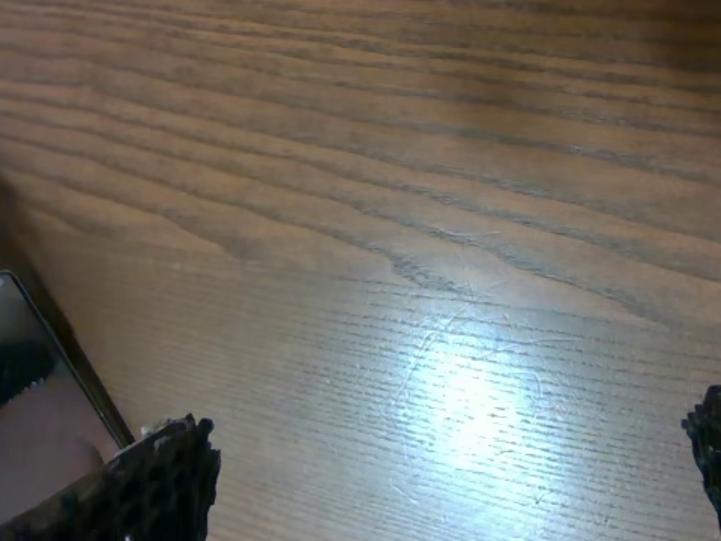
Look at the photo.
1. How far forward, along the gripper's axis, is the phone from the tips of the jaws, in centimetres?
Approximately 12.6 cm.
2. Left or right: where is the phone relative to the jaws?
Left.
